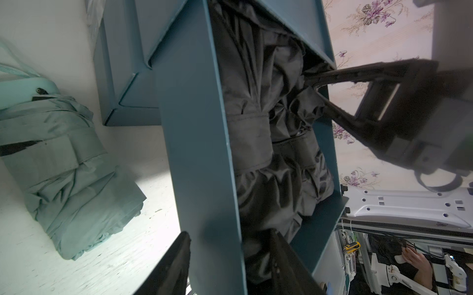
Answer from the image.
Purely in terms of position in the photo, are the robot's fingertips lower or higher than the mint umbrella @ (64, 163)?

lower

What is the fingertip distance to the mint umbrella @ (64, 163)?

16.2 cm

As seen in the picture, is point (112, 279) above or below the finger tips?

below

